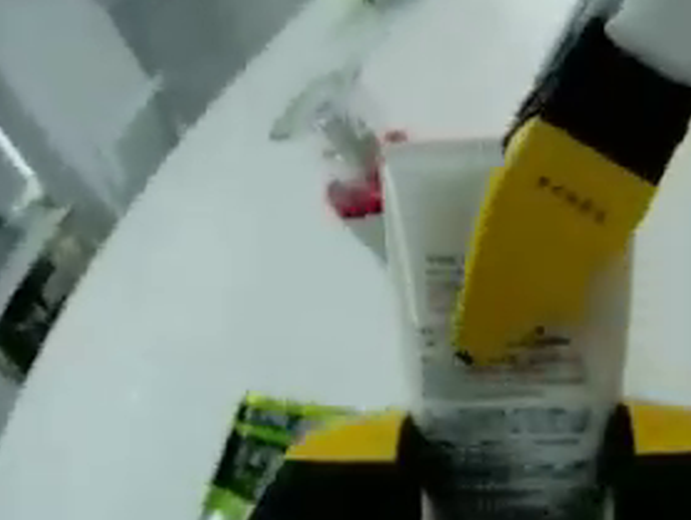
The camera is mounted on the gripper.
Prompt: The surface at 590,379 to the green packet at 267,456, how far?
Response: Approximately 28.8 cm

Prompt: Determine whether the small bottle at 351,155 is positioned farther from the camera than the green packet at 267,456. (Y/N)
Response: N

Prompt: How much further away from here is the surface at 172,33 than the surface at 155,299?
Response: Approximately 265.7 cm

